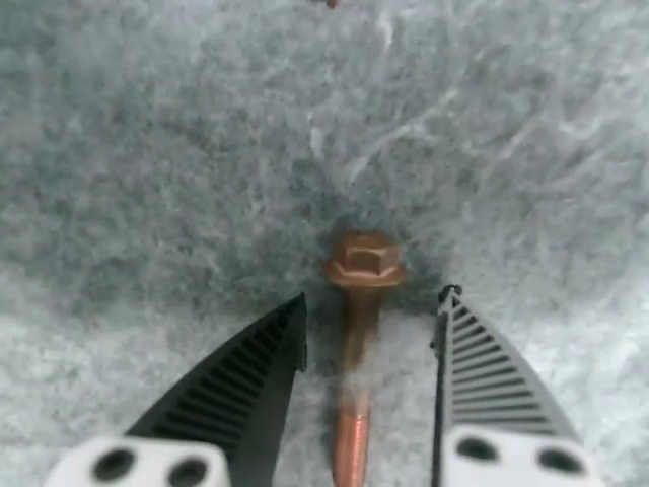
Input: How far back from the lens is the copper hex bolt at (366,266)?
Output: 0.110 m
